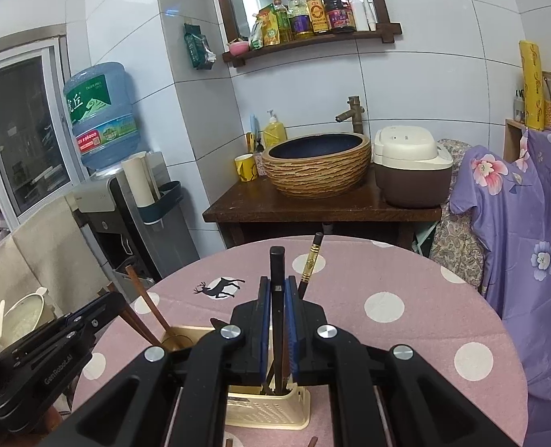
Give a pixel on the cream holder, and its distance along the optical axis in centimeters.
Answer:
(276, 411), 18.2 centimeters

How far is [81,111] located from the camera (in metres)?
0.580

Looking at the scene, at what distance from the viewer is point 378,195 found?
0.717 m

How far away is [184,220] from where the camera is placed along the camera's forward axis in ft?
3.338

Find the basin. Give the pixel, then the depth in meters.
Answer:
(317, 165), 0.682 meters

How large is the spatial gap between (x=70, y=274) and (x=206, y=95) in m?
0.937

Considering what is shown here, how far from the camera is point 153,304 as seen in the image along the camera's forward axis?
0.223 m

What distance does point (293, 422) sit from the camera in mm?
217

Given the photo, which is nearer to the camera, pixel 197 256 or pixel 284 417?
pixel 284 417

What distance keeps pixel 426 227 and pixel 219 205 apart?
71.7 cm

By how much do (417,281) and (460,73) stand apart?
933mm

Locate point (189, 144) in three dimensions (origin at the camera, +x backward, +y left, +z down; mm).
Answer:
(-816, 309, -281)

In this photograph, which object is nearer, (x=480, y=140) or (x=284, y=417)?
(x=284, y=417)

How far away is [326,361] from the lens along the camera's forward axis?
6.9cm

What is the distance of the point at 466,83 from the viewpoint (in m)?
0.676

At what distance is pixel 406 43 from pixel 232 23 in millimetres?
764

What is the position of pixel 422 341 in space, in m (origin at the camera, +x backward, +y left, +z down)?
(-0.293, -0.222, 0.180)

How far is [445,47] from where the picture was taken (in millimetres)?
631

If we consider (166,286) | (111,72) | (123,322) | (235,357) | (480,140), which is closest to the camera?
(235,357)
